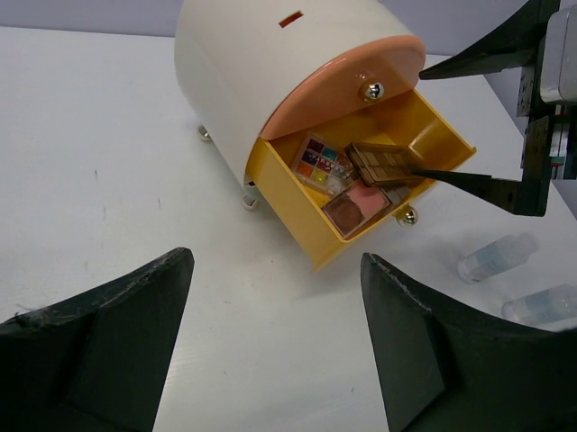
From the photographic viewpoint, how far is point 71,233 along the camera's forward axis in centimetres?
40.2

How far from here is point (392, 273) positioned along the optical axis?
0.114m

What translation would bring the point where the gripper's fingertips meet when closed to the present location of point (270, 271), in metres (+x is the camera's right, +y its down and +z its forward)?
(-0.017, 0.049, 0.298)

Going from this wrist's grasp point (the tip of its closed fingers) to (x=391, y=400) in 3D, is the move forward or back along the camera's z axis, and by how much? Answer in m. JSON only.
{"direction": "back", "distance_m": 0.045}

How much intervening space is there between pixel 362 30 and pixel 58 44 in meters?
0.470

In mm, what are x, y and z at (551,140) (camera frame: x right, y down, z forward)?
(158, -47, 210)

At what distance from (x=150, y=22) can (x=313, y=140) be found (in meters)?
0.365

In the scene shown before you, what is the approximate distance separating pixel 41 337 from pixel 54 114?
508 millimetres

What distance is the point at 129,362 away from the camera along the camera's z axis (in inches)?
3.72

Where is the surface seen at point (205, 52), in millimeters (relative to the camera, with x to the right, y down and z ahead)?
(-81, -162, 342)

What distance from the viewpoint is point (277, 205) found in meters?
0.355

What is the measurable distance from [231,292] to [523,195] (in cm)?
31.2

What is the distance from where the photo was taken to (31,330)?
6.3cm

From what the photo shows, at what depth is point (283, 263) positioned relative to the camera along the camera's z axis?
457 millimetres

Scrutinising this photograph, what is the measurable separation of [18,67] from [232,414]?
0.530 metres

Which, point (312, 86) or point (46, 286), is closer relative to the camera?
point (312, 86)

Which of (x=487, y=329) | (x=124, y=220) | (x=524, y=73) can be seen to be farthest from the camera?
(x=124, y=220)

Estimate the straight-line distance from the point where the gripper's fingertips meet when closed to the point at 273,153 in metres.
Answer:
0.183

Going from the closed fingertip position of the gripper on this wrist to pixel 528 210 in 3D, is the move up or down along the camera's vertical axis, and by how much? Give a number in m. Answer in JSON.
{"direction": "up", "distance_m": 0.022}

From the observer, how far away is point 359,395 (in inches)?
16.08

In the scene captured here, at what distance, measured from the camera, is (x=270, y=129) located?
1.012 ft

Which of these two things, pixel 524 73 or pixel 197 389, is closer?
pixel 524 73

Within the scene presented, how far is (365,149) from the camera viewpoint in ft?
1.280

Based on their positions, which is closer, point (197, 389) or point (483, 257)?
point (197, 389)

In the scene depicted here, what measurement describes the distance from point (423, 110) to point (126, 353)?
0.415 meters

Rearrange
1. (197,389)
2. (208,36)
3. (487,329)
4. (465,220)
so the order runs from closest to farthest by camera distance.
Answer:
(487,329) → (208,36) → (197,389) → (465,220)

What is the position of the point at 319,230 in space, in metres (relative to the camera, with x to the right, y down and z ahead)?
(0.027, 0.010, 0.314)
